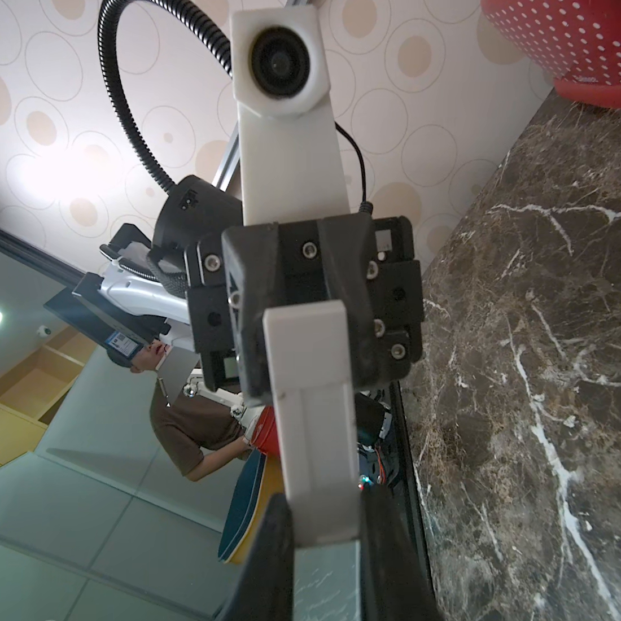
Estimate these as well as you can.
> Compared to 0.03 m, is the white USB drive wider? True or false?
false
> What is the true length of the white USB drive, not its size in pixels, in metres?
0.055 m
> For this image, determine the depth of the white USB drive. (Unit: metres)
0.085 m
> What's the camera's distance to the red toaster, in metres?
0.308 m
